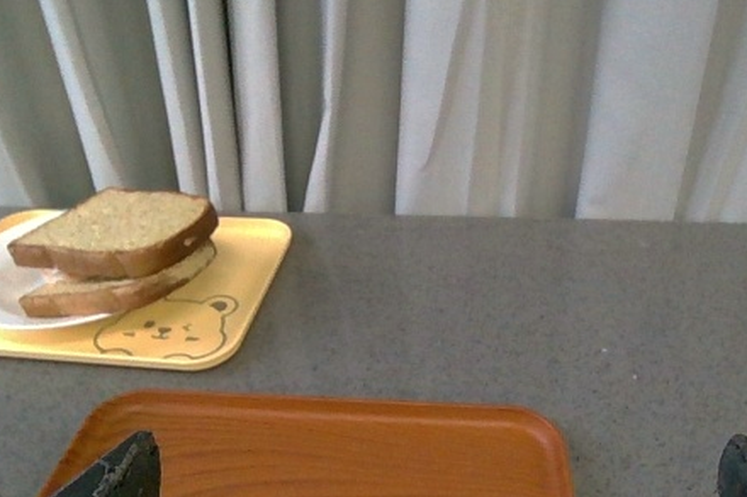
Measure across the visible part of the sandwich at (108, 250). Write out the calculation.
Physical span ≈ 14.6 cm
Edges: (31, 267), (215, 228)
Apparent span = √((215 - 31)² + (267 - 228)²) = 188 px
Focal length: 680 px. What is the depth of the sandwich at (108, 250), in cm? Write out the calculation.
Depth = focal length · physical span / apparent span = 680 · 14.6 / 188 = 52.8 cm
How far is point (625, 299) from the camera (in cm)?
57.3
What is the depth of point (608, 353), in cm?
51.0
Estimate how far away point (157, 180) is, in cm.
73.1
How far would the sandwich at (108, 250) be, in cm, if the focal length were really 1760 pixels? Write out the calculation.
Depth = focal length · physical span / apparent span = 1760 · 14.6 / 188 = 136.7 cm
